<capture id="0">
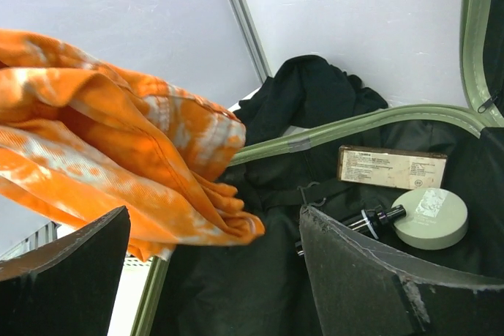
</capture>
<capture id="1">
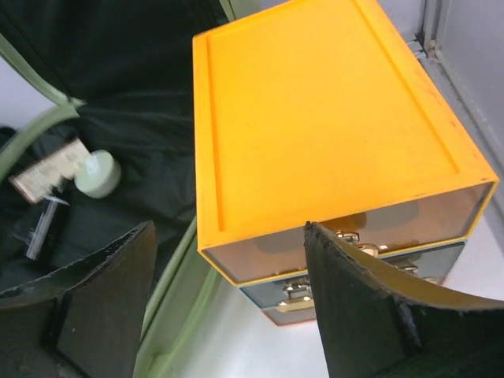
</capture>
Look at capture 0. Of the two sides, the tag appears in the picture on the right.
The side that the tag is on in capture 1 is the left.
